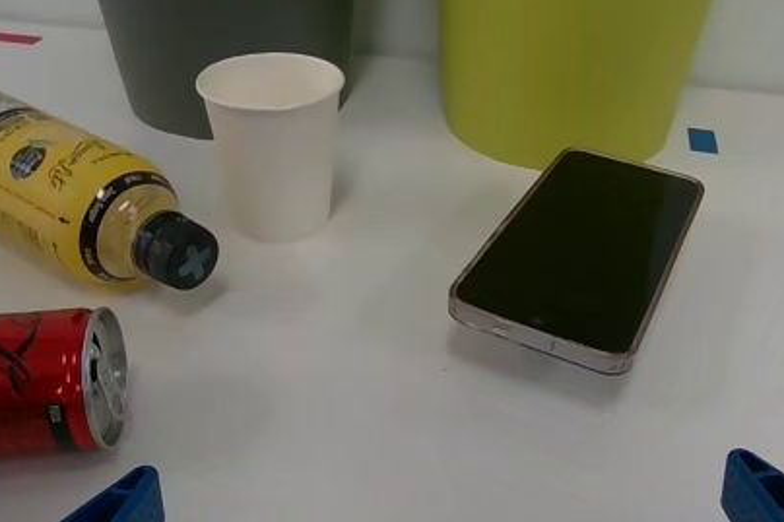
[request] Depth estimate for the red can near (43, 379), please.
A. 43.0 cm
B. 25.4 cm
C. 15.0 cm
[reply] B. 25.4 cm
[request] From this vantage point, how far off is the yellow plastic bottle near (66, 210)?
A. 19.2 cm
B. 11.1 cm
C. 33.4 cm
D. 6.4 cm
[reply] C. 33.4 cm
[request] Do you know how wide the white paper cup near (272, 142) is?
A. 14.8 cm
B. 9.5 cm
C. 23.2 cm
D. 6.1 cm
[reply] D. 6.1 cm
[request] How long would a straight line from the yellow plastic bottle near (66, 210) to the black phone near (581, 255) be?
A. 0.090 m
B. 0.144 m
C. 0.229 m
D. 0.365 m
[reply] C. 0.229 m
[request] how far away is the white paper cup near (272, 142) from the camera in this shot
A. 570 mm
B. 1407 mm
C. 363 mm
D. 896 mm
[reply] C. 363 mm
